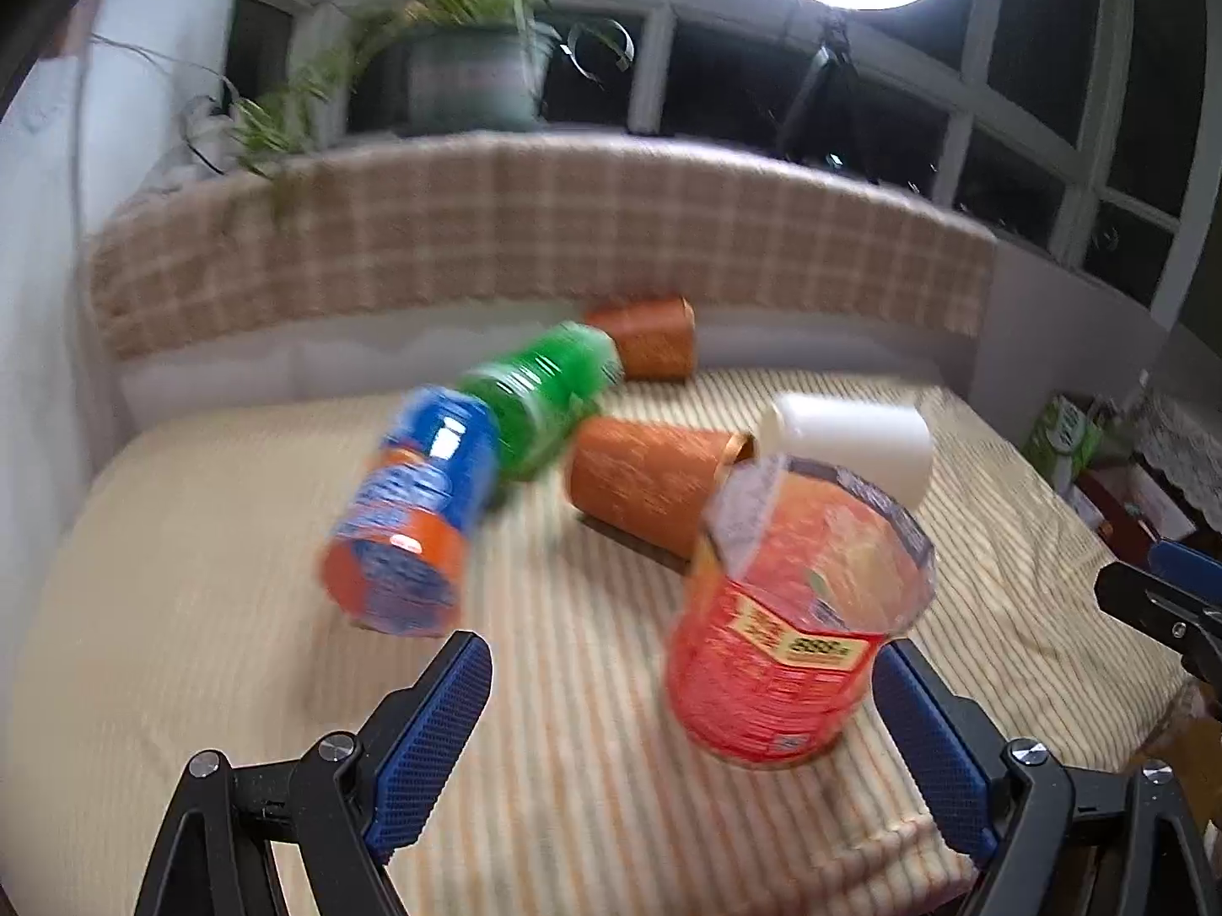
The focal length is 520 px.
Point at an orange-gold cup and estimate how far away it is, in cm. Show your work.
Position in the image: (643, 479)
Edges: (624, 530), (671, 426)
Span in pixels = √((671 - 624)² + (530 - 426)²) = 114 px
Real span ≈ 5.8 cm
Depth = focal length · real span / span in pixels = 520 · 5.8 / 114 = 26.5 cm
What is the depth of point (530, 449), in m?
0.287
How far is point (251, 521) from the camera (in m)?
0.240
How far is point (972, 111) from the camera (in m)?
1.000
